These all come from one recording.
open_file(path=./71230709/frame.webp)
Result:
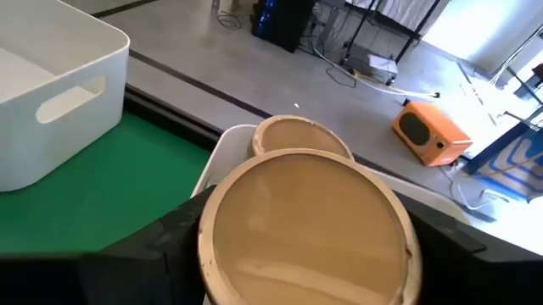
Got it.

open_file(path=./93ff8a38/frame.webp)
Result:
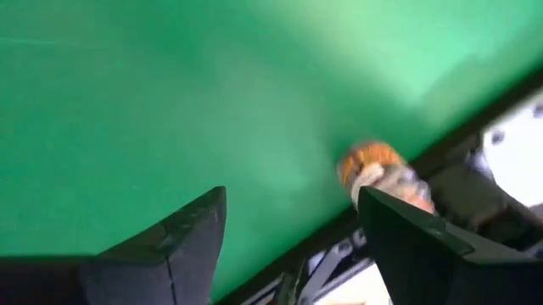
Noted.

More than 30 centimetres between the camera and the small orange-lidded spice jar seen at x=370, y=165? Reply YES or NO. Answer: NO
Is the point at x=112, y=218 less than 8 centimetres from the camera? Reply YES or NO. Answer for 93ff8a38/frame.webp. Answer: NO
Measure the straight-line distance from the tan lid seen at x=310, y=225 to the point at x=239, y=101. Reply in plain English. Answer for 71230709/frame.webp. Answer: The 3D distance between the tan lid seen at x=310, y=225 and the point at x=239, y=101 comes to 181 centimetres.
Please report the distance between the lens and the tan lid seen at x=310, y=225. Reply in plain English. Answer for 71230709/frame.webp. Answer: From where the picture was taken, the tan lid seen at x=310, y=225 is about 8 centimetres away.
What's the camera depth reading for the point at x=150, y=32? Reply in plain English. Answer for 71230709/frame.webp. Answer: Relative to the camera, the point at x=150, y=32 sits at a depth of 210 centimetres.
